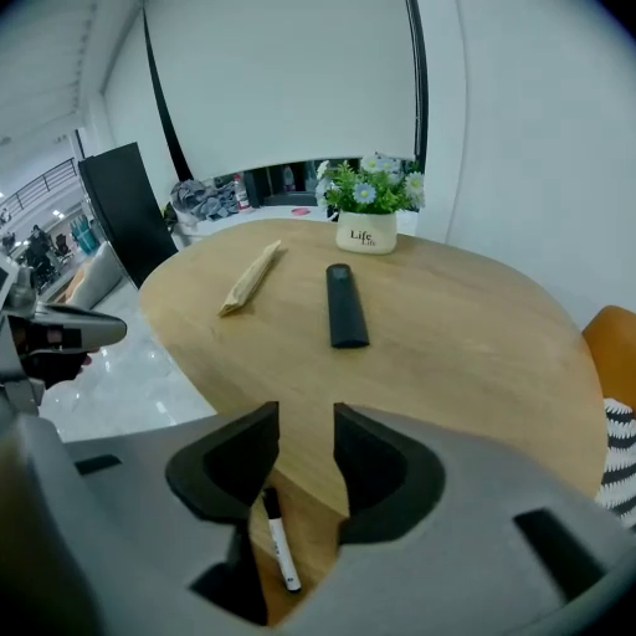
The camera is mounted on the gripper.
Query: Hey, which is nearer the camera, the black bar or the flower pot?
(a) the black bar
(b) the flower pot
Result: (a) the black bar
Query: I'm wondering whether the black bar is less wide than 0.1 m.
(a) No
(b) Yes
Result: (b) Yes
